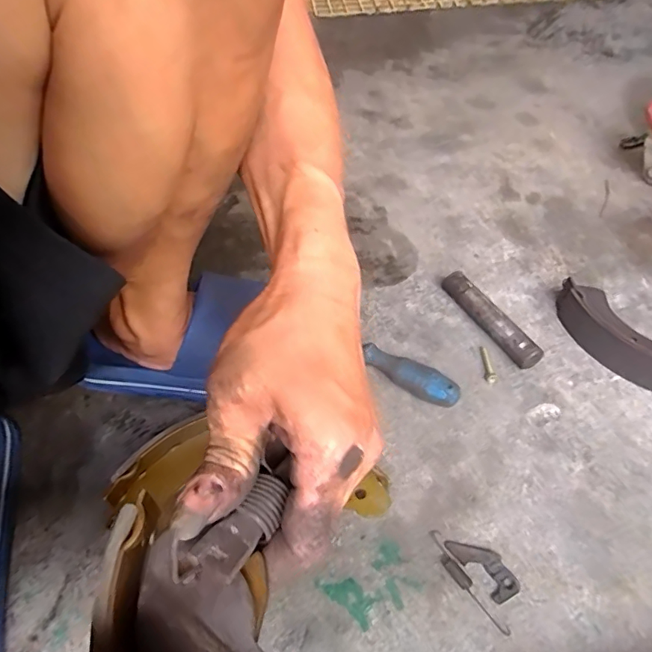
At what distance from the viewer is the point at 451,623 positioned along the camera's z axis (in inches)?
12.96

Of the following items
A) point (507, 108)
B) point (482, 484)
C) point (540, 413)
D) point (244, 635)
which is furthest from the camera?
point (507, 108)

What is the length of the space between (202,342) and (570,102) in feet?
2.48

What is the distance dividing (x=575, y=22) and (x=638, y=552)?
1130 mm

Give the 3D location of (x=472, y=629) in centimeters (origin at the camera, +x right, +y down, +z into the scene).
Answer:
(9.9, 20.5, 32.6)

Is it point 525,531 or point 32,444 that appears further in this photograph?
point 32,444

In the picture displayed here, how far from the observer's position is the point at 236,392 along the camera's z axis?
0.619ft

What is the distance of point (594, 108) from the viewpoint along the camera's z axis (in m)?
0.79

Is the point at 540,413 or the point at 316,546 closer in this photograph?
the point at 316,546

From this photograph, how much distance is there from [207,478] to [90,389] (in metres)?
0.31

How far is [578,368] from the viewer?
45.7 centimetres

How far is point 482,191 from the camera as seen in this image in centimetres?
64.9

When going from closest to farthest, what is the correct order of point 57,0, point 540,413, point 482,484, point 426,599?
point 57,0 → point 426,599 → point 482,484 → point 540,413

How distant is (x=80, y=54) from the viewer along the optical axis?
0.522ft

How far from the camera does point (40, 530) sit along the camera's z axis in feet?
1.25

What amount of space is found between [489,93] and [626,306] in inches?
20.47

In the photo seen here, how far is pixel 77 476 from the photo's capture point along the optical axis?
0.41 meters

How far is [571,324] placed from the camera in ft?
1.57

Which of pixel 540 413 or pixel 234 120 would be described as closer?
pixel 234 120

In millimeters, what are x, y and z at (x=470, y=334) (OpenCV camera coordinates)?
(147, 9, 490)

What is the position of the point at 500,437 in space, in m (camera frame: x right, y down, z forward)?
(0.150, 0.095, 0.414)

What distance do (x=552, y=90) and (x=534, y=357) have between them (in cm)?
60.4

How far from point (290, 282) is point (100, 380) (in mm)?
306
